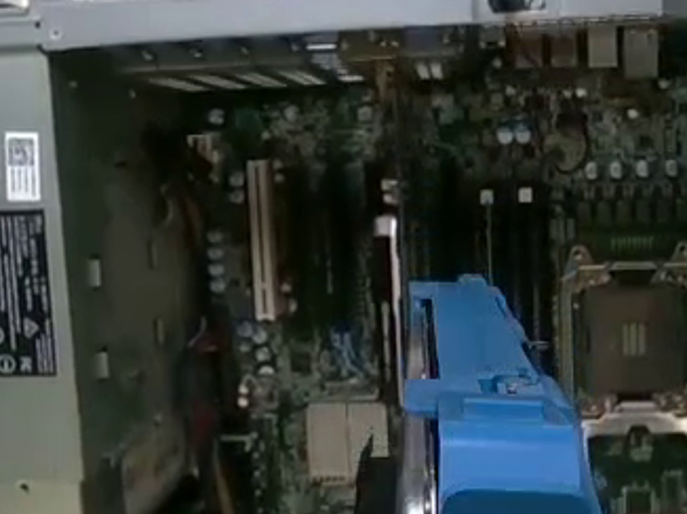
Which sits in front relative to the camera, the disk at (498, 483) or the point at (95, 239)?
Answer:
The disk at (498, 483) is nearer.
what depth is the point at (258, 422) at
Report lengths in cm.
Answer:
About 47.6 centimetres.
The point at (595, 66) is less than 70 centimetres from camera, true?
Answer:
yes
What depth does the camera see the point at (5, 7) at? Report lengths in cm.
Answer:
I'd say 31.7 centimetres.
